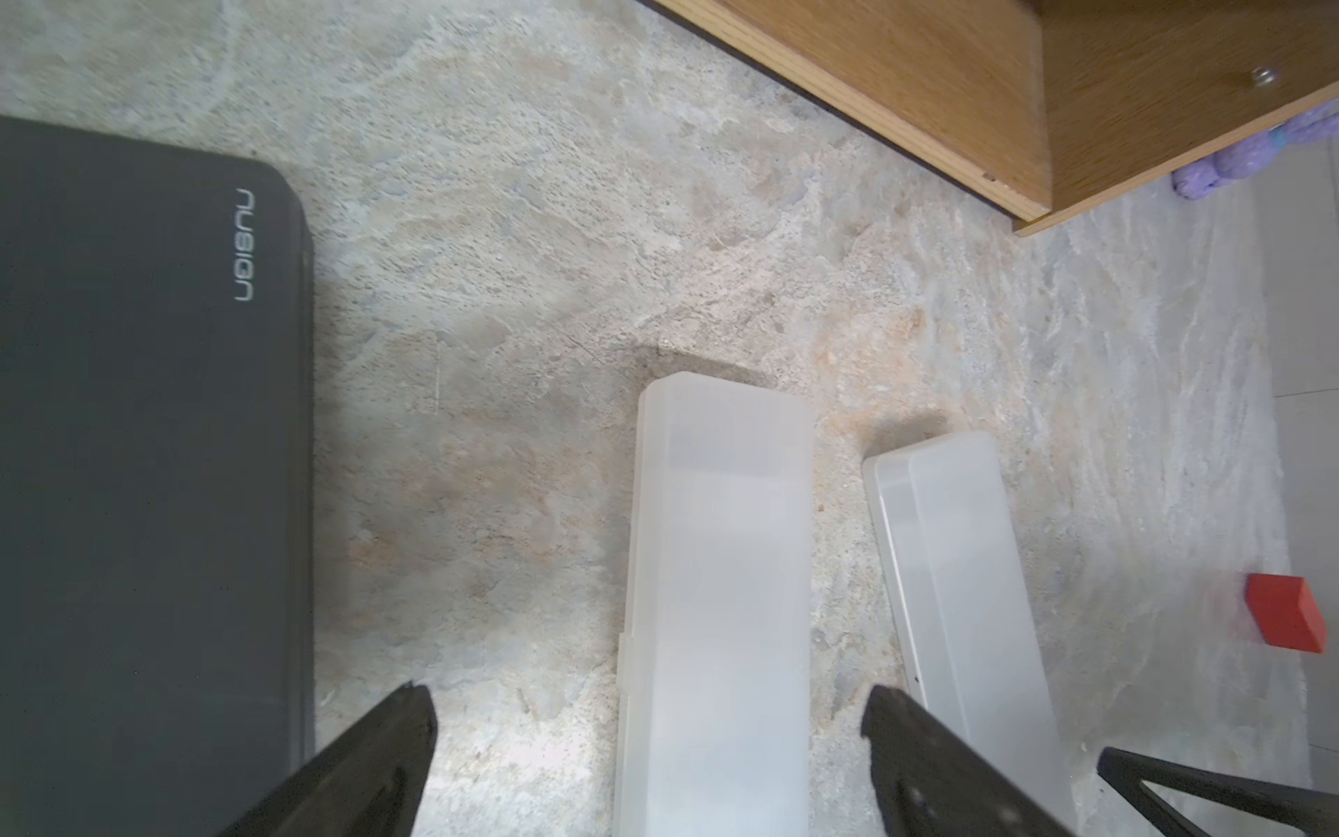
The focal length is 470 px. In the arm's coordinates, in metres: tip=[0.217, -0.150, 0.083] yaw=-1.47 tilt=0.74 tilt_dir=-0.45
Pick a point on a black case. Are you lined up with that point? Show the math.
Black case: pixel (155, 353)
Spot straight below the gripper: (560, 622)
Offset right in the image ≈ -0.101 m
Offset up in the image ≈ 0.068 m
Image right, in the arm's axes = (cos(yaw), sin(yaw)) = (cos(-1.47), sin(-1.47)) = (0.101, -0.995)
Image up, in the arm's axes = (-sin(yaw), cos(yaw)) = (0.995, 0.101)
Move = offset right × image right + offset up × image up = -0.101 × (0.101, -0.995) + 0.068 × (0.995, 0.101) = (0.057, 0.107) m
New position = tip + move = (0.217, -0.150) + (0.057, 0.107) = (0.274, -0.043) m
Distance to move = √(0.057² + 0.107²) = 0.121 m
Lined up (within 0.02 m)? 0.121 ≥ 0.02, so no
